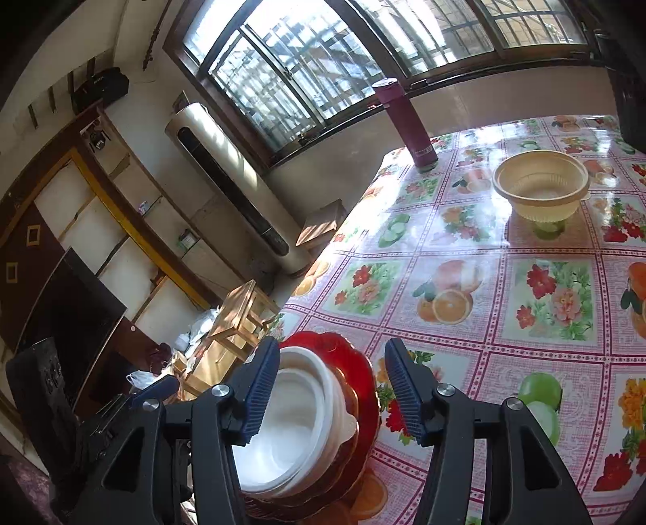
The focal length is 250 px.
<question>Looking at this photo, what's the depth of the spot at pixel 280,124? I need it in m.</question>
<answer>1.677 m</answer>
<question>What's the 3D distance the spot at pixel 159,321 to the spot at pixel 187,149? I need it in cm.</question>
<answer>137.0 cm</answer>
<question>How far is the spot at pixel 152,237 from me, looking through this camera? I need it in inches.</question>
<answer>61.9 in</answer>
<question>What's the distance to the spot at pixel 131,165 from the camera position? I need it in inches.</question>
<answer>53.4 in</answer>
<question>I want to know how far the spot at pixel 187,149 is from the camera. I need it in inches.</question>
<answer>57.9 in</answer>
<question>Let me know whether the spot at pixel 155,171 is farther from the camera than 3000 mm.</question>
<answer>no</answer>
